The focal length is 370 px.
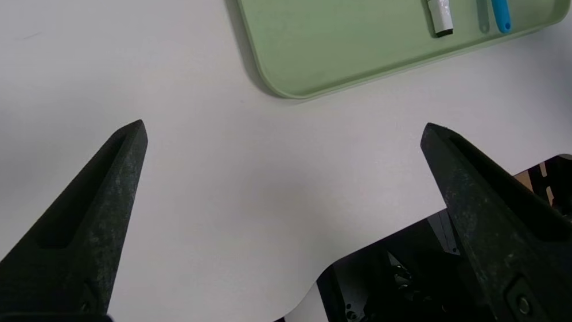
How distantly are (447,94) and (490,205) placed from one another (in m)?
0.309

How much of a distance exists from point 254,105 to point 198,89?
1.84 inches

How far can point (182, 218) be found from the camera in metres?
0.275

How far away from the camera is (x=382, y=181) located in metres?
0.344

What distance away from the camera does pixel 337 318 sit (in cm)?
44.5

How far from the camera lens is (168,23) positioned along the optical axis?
0.268m

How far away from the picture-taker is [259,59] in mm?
287

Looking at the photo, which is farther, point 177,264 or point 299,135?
point 299,135

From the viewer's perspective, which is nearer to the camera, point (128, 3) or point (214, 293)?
point (128, 3)

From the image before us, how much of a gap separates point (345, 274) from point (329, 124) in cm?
21.0

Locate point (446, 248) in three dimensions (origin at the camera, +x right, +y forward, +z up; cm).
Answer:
(20.4, 49.3, -11.2)

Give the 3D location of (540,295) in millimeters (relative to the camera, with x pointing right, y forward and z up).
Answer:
(51, 79, -27)

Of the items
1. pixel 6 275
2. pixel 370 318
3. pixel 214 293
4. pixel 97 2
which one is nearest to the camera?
pixel 6 275

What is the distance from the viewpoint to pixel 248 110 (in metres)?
0.293

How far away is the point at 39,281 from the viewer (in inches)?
2.57

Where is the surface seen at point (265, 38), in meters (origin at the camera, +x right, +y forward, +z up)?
(-0.016, 0.295, 0.099)

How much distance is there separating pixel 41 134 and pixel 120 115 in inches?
2.08

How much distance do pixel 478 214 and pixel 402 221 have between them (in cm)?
26.7

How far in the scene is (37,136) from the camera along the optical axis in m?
0.235

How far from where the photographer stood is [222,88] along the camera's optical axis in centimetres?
28.5

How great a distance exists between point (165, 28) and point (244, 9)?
2.47 inches

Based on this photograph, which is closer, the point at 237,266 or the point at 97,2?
the point at 97,2

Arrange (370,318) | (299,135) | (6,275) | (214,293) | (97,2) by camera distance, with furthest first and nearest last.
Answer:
(370,318), (299,135), (214,293), (97,2), (6,275)
